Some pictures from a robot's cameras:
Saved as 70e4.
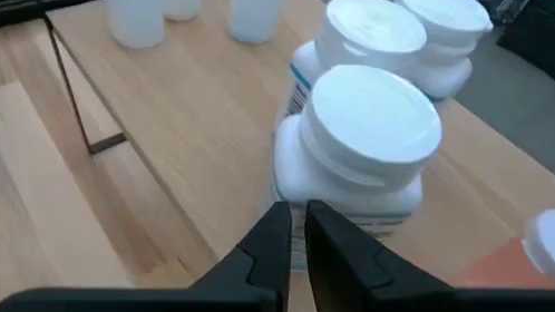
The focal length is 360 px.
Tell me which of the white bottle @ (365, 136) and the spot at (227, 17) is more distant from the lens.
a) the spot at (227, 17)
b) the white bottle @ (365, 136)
a)

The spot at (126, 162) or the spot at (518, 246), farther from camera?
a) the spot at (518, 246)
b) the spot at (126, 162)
b)

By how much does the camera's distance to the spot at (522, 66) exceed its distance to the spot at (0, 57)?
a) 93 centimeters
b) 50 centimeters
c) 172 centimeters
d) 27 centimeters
c)

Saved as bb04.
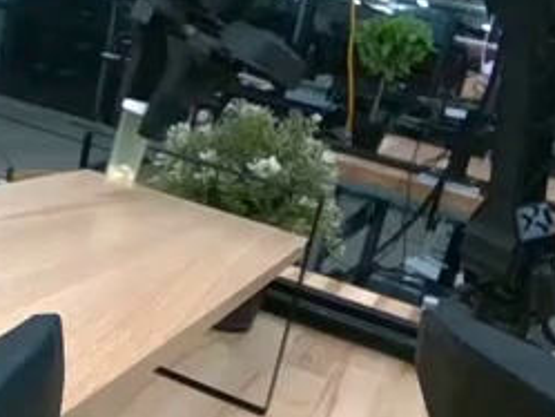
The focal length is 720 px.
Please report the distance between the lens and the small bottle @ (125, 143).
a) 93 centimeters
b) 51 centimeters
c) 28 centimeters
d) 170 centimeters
b)

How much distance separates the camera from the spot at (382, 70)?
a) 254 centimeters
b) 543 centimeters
a)

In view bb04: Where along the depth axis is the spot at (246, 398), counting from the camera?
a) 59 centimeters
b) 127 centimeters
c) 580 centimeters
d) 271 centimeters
a)

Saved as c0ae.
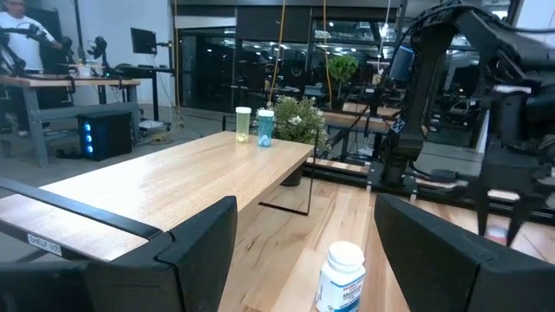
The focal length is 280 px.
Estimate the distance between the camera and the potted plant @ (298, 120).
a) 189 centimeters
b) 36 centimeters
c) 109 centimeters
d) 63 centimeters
d)

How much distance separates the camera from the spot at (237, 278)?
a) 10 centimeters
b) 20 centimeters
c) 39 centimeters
c)

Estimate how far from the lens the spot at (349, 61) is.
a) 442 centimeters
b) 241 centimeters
b)

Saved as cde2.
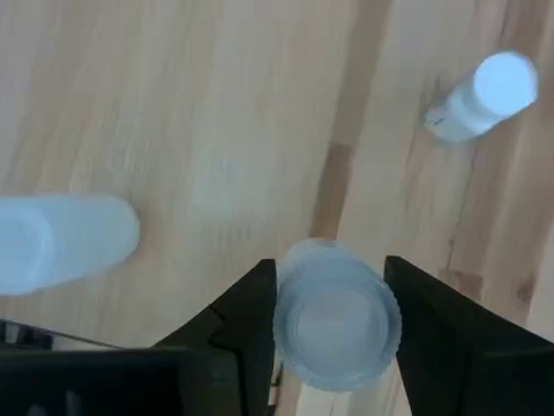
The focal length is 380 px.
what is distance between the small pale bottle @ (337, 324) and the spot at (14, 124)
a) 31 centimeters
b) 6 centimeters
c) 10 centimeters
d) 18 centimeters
d)

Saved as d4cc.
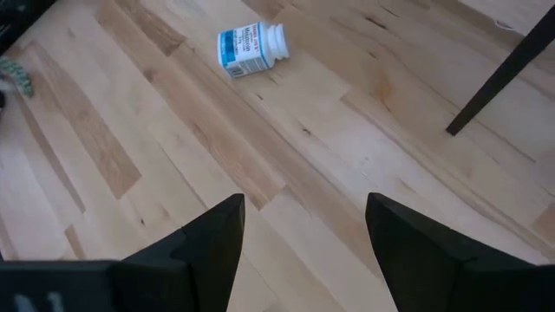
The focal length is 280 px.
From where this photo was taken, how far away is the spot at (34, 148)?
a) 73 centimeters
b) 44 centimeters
b)

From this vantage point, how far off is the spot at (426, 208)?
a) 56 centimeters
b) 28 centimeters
b)

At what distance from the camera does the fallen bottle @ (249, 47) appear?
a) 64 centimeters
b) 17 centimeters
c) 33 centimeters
c)

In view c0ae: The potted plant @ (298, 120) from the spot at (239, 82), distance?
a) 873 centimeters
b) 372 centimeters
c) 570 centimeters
b)

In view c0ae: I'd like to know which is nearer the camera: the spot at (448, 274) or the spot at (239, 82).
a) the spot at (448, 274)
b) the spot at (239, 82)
a)

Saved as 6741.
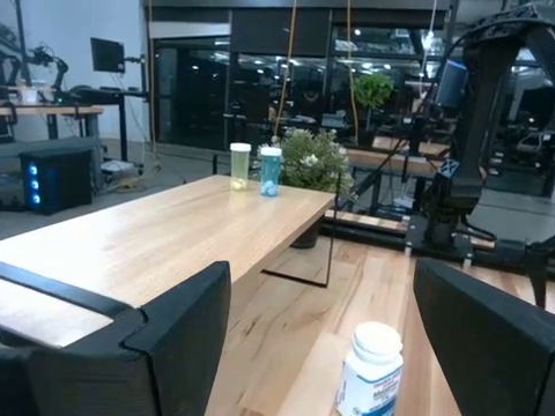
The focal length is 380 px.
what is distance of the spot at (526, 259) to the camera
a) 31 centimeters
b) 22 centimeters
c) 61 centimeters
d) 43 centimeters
d)

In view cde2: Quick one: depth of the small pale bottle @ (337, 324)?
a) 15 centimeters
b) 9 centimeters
b)

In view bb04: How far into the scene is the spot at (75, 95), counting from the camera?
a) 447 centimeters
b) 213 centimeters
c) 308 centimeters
a)

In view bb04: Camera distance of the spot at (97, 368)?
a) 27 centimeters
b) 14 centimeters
a)

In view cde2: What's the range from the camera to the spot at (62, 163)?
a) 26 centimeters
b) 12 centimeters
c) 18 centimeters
c)

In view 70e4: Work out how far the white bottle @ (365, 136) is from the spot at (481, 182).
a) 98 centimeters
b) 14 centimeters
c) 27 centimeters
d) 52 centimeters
b)

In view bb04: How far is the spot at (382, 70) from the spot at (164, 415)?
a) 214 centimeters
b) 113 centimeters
a)

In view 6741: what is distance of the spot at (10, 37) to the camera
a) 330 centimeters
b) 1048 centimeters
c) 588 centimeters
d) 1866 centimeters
a)

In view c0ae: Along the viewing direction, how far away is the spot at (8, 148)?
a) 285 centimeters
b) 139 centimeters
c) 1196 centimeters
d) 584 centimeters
a)

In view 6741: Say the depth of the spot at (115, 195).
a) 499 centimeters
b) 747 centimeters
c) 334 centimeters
c)

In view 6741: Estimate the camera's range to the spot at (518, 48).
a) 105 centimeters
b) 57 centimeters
b)

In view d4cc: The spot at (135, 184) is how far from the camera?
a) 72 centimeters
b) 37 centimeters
b)

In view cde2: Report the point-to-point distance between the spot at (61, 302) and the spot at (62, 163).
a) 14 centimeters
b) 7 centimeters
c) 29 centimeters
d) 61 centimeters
b)

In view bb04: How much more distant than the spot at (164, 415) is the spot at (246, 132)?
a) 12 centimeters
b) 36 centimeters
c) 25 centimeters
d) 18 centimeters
a)

